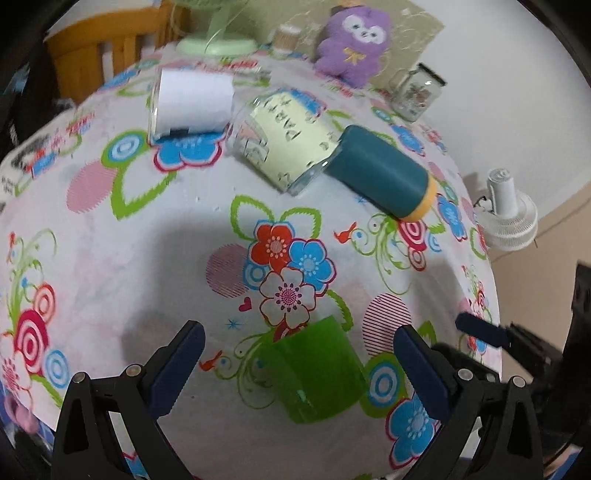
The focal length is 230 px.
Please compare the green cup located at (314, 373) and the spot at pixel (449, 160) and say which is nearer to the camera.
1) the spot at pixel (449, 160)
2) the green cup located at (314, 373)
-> 2
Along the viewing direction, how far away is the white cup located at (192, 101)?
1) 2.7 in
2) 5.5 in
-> 2
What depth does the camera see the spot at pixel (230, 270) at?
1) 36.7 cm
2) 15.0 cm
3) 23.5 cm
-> 2
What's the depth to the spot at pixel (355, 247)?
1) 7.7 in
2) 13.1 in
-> 1
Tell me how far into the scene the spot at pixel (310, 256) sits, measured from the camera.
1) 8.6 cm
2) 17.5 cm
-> 2
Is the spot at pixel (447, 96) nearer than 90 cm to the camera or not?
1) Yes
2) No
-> 1
